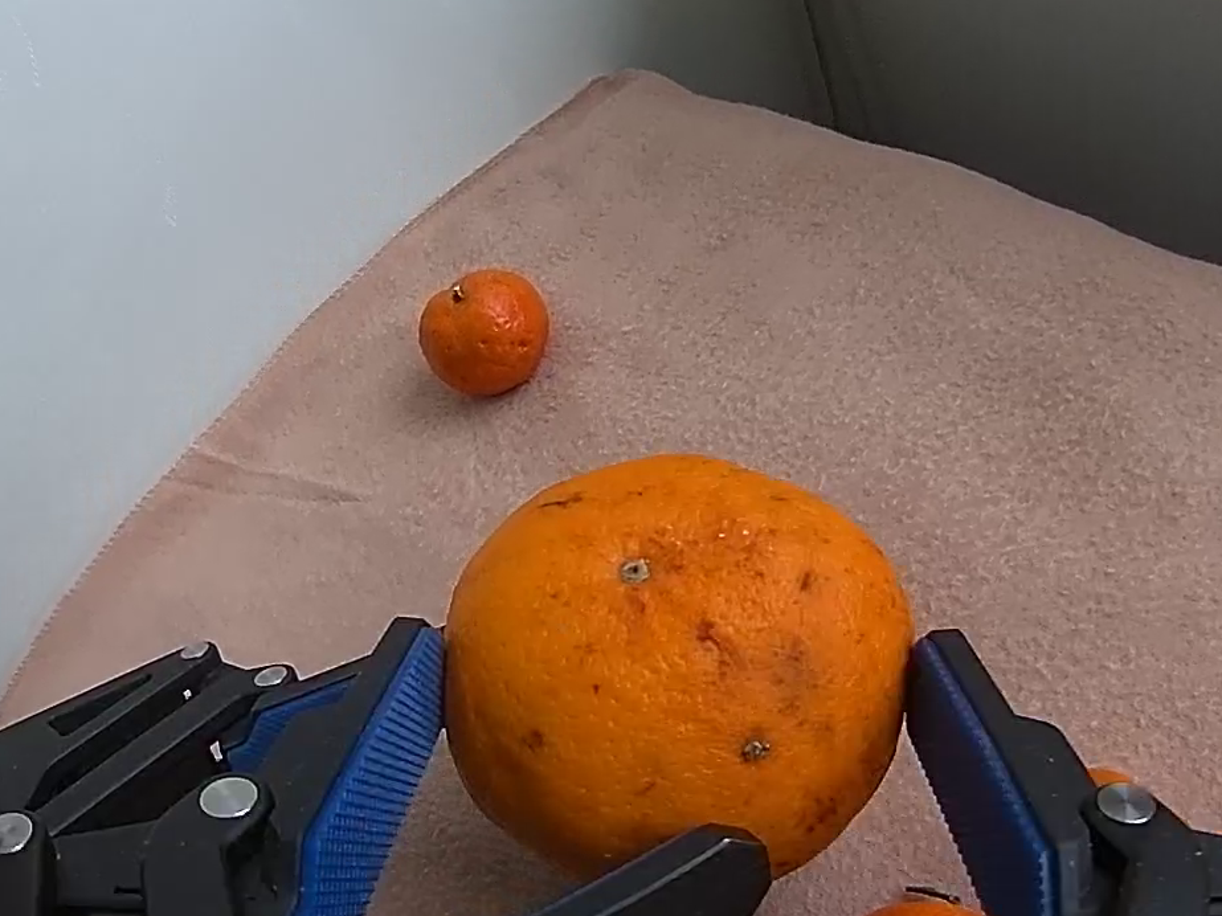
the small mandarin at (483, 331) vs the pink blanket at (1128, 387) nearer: The pink blanket
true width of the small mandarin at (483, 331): 4 cm
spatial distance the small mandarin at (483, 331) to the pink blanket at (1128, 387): 18 cm
